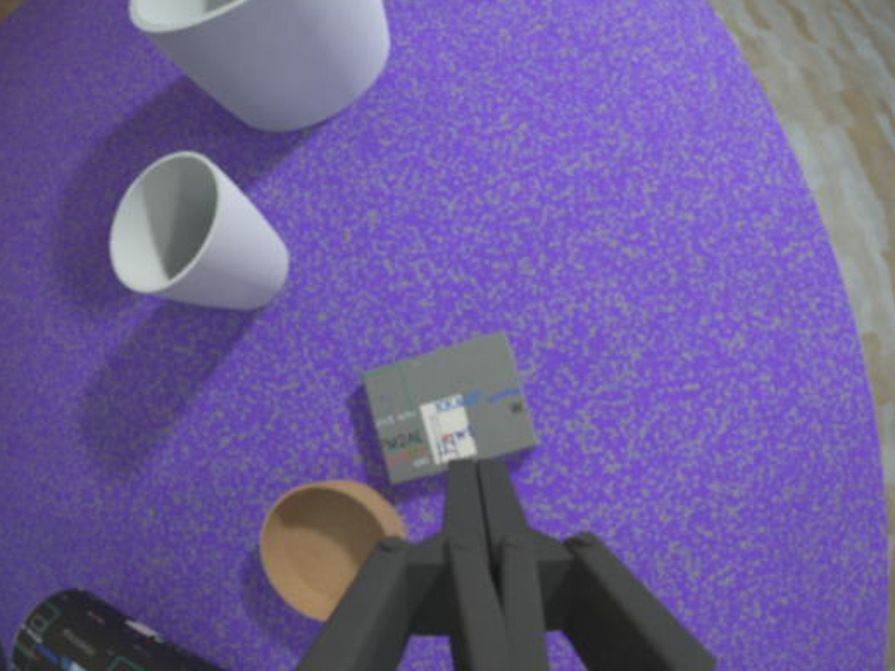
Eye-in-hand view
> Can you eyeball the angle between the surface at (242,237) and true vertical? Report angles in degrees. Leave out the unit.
5
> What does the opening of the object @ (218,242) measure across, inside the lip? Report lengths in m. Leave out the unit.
0.048
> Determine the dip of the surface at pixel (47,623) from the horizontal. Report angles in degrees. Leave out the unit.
58
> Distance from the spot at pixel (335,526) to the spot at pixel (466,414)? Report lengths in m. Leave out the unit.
0.069
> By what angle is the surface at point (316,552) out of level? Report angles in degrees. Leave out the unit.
0
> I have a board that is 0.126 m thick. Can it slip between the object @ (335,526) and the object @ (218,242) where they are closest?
No.
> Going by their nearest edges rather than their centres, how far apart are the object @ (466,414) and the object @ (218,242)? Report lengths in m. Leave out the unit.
0.054
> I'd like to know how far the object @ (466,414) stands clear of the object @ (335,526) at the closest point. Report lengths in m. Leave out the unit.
0.008
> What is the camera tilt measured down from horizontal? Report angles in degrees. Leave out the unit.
78
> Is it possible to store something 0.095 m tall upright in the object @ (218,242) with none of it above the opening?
No.
